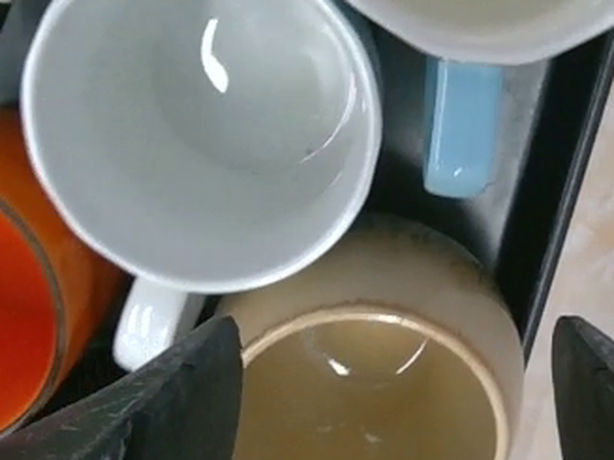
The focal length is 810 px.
- pixel 83,207 depth estimate (cm): 22
- estimated depth of pixel 378,453 (cm): 27
- estimated depth of pixel 575,61 (cm): 26
- pixel 141,303 to pixel 575,61 straight line (cm): 16
- measured distance pixel 378,453 to pixel 83,207 (cm): 12
